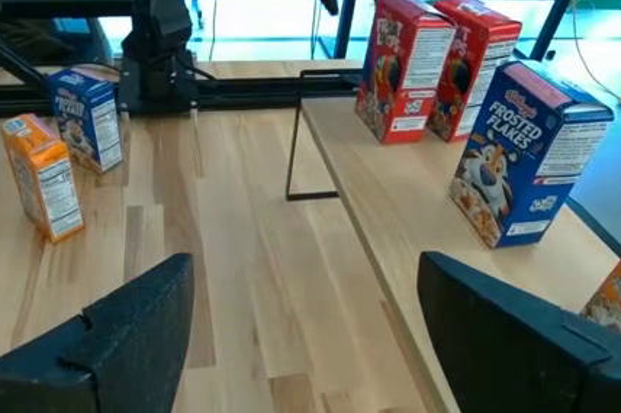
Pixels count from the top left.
Input: how much do we shift the wrist sideways to center the fingers on the blue cereal box @ (543, 119)
(Unit: inches) Round it. Just the number. Use signs: + is right.
Output: 7
Input: How far must the jaws travel forward to reach the level of the blue cereal box @ (543, 119), in inches? Round it. Just the number.
Output: 8
